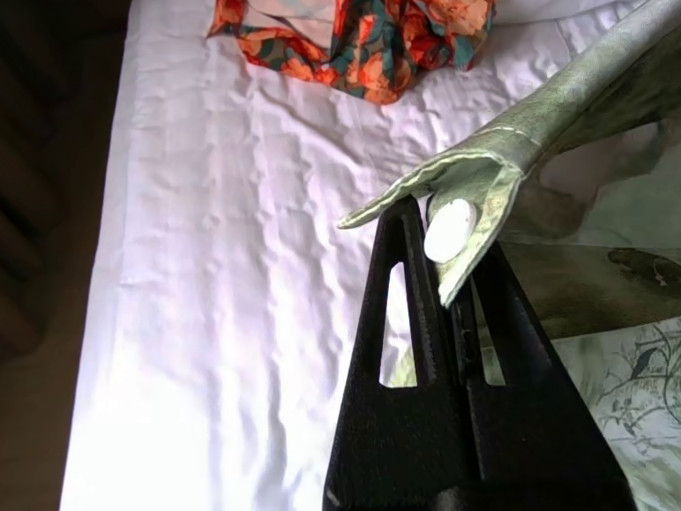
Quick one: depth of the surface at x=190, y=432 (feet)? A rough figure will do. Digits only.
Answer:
2
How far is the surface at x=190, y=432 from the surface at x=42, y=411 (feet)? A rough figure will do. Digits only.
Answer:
3
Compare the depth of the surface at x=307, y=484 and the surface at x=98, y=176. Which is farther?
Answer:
surface at x=98, y=176
